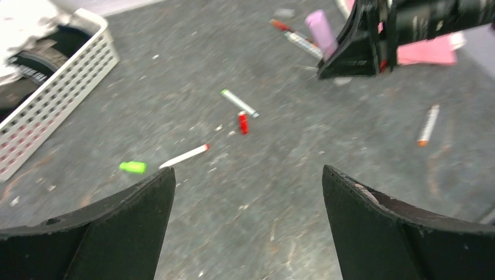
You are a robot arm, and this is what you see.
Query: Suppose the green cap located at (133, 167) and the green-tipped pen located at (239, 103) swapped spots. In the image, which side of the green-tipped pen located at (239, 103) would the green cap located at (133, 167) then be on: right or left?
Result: Right.
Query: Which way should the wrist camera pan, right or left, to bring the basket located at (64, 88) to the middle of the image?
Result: Left.
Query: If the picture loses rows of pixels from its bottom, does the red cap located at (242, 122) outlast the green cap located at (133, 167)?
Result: Yes.
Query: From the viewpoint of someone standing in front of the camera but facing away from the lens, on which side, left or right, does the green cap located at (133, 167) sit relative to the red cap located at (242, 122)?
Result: Left.
